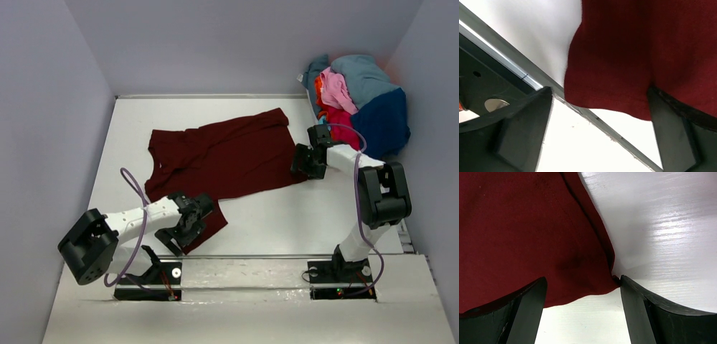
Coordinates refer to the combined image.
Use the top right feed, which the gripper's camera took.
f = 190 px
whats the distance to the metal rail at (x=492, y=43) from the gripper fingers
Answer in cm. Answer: 9.0
